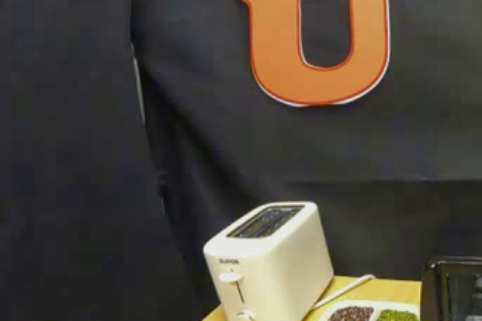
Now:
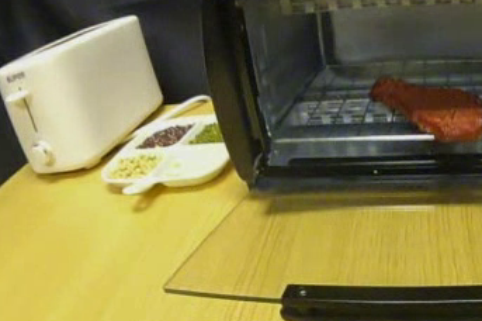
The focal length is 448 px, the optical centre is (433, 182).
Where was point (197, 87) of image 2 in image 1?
[365, 267]
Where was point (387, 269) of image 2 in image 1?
out of view
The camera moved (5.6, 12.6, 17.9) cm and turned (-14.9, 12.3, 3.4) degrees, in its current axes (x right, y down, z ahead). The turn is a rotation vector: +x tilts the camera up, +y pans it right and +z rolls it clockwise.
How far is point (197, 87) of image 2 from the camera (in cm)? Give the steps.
In image 1: (365, 267)
Lens distortion: too large to triangulate
Estimated depth: about 60.5 cm
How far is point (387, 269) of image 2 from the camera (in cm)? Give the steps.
In image 1: out of view, so can't triangulate
Estimated depth: about 28.9 cm
